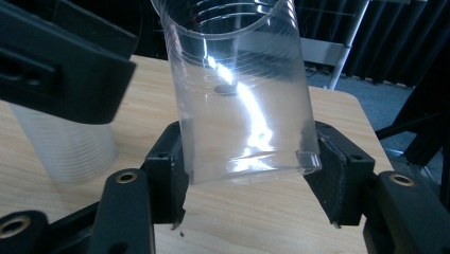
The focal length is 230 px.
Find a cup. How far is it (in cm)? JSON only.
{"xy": [248, 134], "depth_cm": 7.1}
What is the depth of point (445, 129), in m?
1.07
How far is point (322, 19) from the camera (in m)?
1.83
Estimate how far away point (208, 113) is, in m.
0.07
